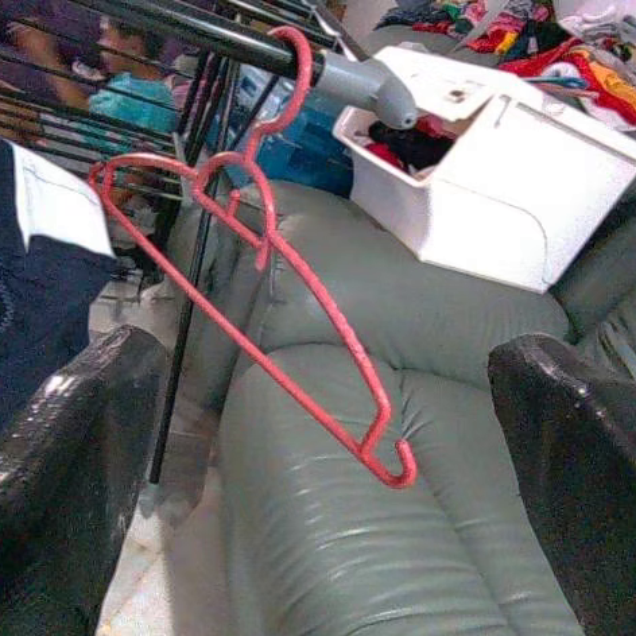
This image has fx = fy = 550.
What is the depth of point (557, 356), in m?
0.086
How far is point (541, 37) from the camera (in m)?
1.082
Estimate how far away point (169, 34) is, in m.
0.292
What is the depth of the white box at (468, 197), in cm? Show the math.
Actual size: about 29.0 cm
Opposite edges: (434, 264), (528, 84)
Apparent size = sqrt((528 - 434)^2 + (264 - 84)^2) = 203 px
Distance = focal length * actual size / apparent size = 550 * 29.0 / 203 = 78.6 cm
